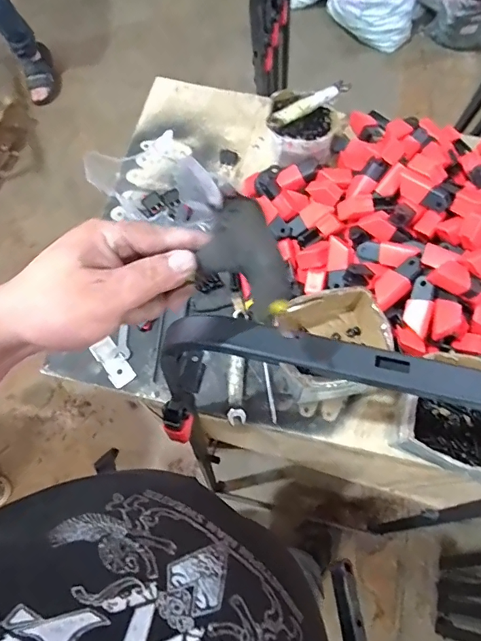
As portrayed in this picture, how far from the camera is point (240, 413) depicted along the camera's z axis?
66.3 cm

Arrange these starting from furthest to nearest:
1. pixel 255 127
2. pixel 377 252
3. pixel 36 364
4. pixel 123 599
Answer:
pixel 36 364 → pixel 255 127 → pixel 377 252 → pixel 123 599

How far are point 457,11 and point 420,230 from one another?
199.1cm

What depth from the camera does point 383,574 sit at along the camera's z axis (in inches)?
50.78

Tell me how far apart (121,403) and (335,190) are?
3.218ft

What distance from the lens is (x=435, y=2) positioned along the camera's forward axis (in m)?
2.283

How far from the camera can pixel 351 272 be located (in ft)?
2.208

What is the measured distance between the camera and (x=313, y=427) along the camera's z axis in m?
0.676

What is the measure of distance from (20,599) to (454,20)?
2.596 metres

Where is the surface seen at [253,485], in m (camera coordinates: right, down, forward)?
(0.041, 0.504, 1.389)

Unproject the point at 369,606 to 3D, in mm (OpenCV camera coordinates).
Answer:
(366, 808, 1284)

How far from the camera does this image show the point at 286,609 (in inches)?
12.44

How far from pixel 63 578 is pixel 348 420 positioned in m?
0.499

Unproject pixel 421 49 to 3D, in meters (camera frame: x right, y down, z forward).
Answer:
(0.897, -1.341, 2.249)

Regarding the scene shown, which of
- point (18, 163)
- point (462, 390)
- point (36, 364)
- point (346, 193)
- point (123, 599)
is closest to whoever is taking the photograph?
point (123, 599)

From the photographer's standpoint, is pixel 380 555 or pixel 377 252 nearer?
pixel 377 252

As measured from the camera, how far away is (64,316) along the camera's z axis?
0.277m

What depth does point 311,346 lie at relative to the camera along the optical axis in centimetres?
37.5

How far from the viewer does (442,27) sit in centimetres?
212.4

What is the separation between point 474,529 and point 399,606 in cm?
32.1

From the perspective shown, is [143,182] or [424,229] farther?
[143,182]

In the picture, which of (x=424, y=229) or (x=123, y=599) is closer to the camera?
(x=123, y=599)

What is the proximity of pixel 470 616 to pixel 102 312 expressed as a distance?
1.297 m
